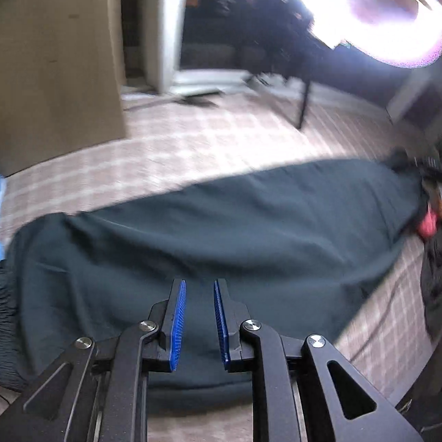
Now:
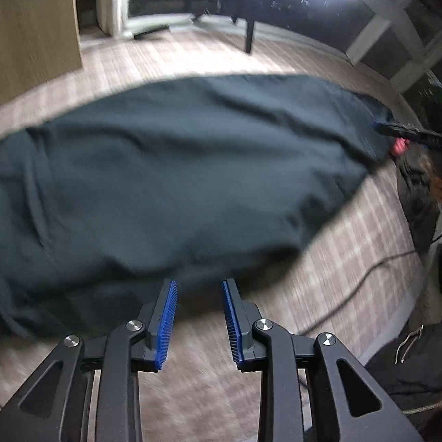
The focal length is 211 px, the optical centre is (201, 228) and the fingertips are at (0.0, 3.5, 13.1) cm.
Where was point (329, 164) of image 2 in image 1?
[356, 273]
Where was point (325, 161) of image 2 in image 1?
[353, 272]
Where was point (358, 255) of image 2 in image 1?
[367, 354]
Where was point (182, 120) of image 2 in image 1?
[222, 234]
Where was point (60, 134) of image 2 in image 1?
[103, 240]
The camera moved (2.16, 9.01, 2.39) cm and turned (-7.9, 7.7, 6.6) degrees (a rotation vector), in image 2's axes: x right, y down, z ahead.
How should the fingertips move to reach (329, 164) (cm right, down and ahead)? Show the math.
Same point in image 1: (356, 273)
Lens distortion: too large to triangulate
Estimated depth: about 22.7 cm
Right of the camera: about 16.6 cm
Down from the camera: about -8.3 cm
From the fingertips = (right, down, depth) - fingertips = (16.6, -8.3, 22.7) - (0.0, 3.5, 13.1) = (16.6, -11.8, 9.6) cm
Between the fingers? no
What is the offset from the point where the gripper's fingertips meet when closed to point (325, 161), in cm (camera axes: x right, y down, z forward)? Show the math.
Same point in image 1: (353, 272)
Lens distortion: too large to triangulate
Estimated depth: about 22.8 cm
Right of the camera: about 16.1 cm
Down from the camera: about -8.6 cm
From the fingertips = (right, down, depth) - fingertips = (16.1, -8.6, 22.8) - (0.0, 3.5, 13.1) = (16.1, -12.1, 9.7) cm
Between the fingers? no
